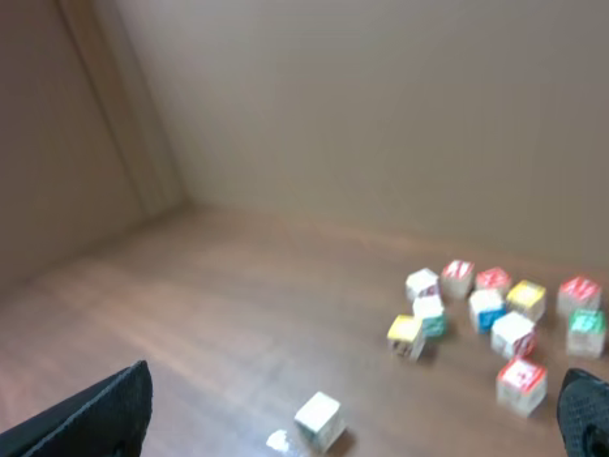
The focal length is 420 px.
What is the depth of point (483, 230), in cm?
60.6
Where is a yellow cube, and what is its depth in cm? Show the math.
Location: (526, 295)
Edges: (510, 292), (544, 306)
Size in the image = √((544 − 510)² + (306 − 292)²) = 37 px
Real size ≈ 3.8 cm
Depth = focal length × real size ÷ size in the image = 420 × 3.8 ÷ 37 = 43.1 cm
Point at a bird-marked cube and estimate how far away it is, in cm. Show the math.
Location: (520, 380)
Edges: (510, 408), (533, 363)
Size in the image = √((533 − 510)² + (408 − 363)²) = 51 px
Real size ≈ 4.4 cm
Depth = focal length × real size ÷ size in the image = 420 × 4.4 ÷ 51 = 36.2 cm
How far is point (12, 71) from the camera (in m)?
0.776
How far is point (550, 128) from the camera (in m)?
0.487
